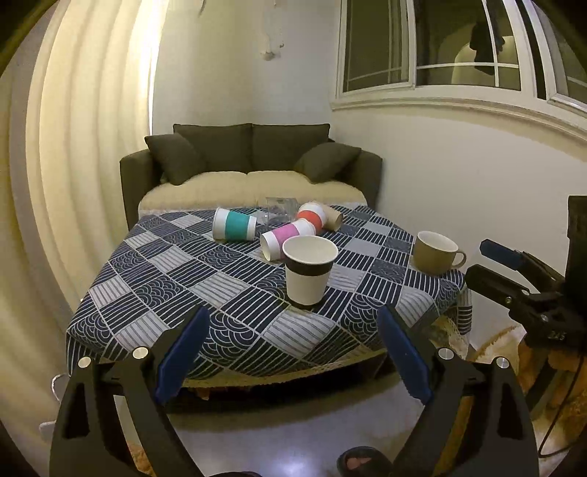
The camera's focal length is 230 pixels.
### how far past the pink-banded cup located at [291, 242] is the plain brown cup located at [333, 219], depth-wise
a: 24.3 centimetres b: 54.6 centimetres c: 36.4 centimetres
a

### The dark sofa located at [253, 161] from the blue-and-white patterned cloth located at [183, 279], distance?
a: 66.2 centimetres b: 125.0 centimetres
b

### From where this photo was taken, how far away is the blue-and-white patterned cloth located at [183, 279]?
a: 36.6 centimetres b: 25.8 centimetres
a

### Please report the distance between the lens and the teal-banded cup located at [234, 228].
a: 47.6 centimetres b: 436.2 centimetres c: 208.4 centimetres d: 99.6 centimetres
a

